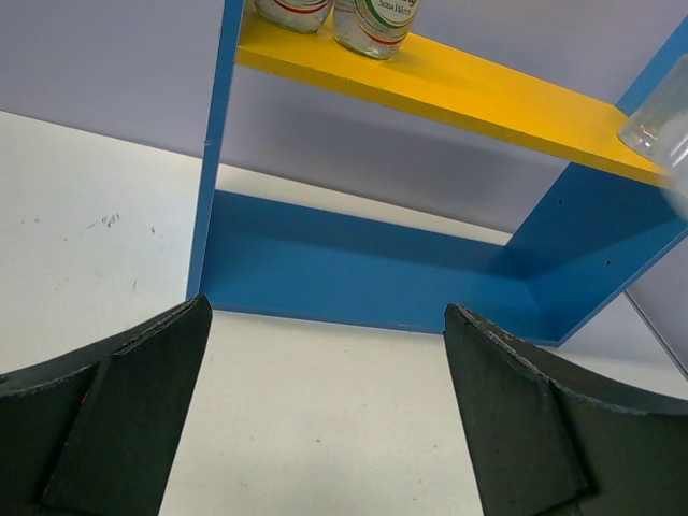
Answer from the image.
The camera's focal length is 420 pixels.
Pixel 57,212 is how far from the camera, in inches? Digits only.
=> 19.0
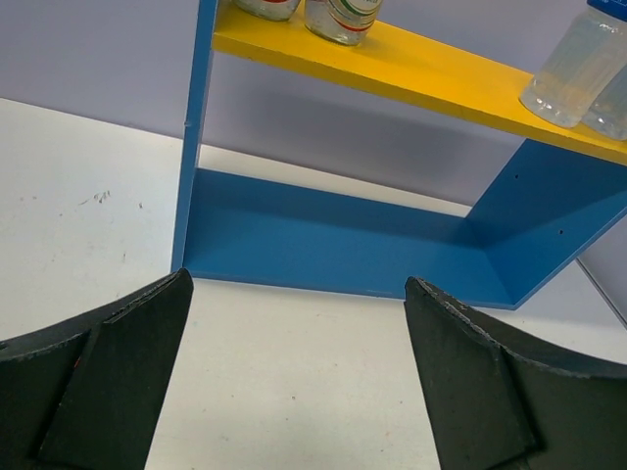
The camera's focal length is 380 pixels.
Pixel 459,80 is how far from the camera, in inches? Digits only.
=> 15.1
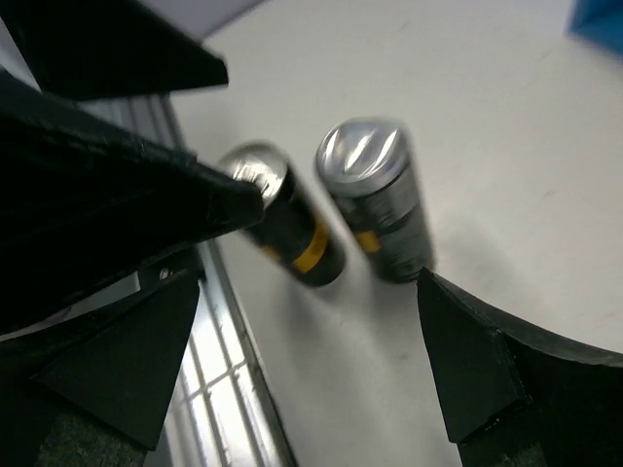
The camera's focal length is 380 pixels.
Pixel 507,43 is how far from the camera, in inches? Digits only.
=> 16.2
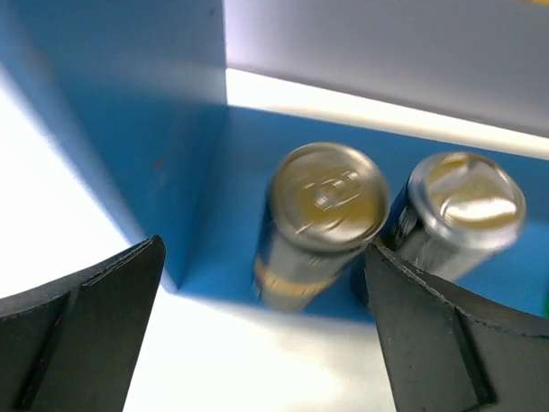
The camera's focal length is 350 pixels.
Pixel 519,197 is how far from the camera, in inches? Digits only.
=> 6.6
